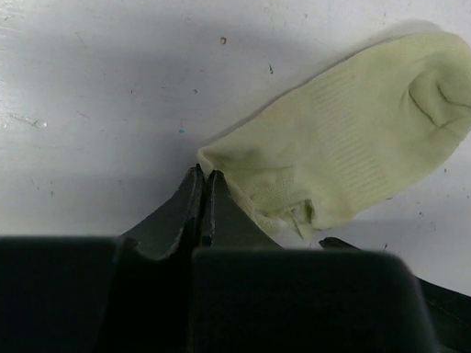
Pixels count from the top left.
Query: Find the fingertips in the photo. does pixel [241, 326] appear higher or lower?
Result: lower
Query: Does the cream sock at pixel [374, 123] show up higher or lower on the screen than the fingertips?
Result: higher
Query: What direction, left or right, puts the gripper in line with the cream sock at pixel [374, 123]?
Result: right
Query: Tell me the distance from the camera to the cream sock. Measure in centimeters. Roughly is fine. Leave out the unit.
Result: 18
